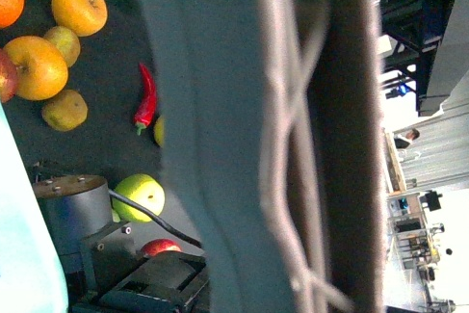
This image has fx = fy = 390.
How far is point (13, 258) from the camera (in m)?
0.201
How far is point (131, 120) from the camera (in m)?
0.691
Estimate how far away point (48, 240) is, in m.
0.202
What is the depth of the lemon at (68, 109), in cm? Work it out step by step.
Physical size ≈ 5.9 cm
Edge pixels: (48, 124), (83, 99)
Apparent size = sqrt((83 - 48)^2 + (124 - 99)^2) = 43 px
Distance = focal length * physical size / apparent size = 390 * 5.9 / 43 = 53.5 cm
